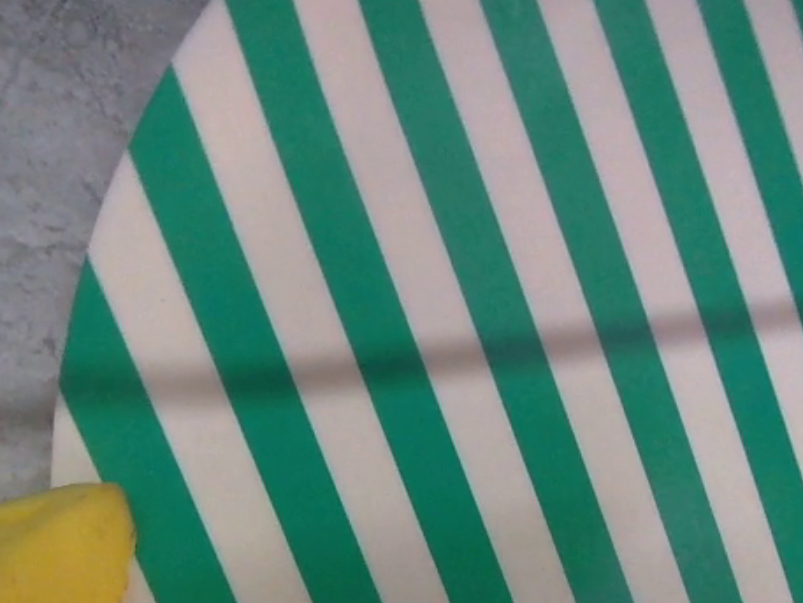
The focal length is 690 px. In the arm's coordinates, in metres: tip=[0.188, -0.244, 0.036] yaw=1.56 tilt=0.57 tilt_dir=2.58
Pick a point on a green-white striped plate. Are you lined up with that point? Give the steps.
Green-white striped plate: pixel (561, 280)
Where the gripper would land: (434, 482)
Error right in the image ≈ 0.023 m
Error up in the image ≈ 0.033 m
Image right, in the arm's axes = (cos(yaw), sin(yaw)) = (cos(1.56), sin(1.56)) = (0.011, 1.000)
Image up, in the arm's axes = (-sin(yaw), cos(yaw)) = (-1.000, 0.011)
Move = error right * image right + error up * image up = 0.023 * (0.011, 1.000) + 0.033 * (-1.000, 0.011) = (-0.033, 0.023) m
New position = tip + move = (0.188, -0.244) + (-0.033, 0.023) = (0.155, -0.221) m
Length of the move = sqrt((-0.033)^2 + 0.023^2) = 0.040 m
Lined up (within 0.02 m)? 0.040 >= 0.02, so no
